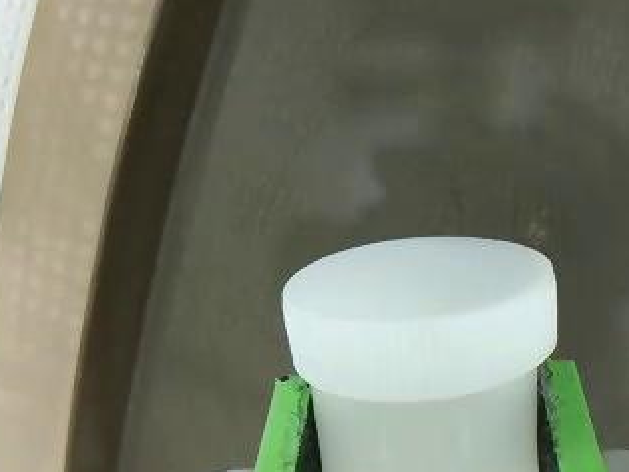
1. I need to know: is the surface at [126, 307] nearer the camera than the surface at [494, 365] is? True or false?
false
2. how about the surface at [554, 138], is it farther than 10 centimetres from the camera
True or false?
true
3. Determine whether the surface at [428, 18] is positioned at a distance of less than 40 centimetres from the camera. True or false?
true
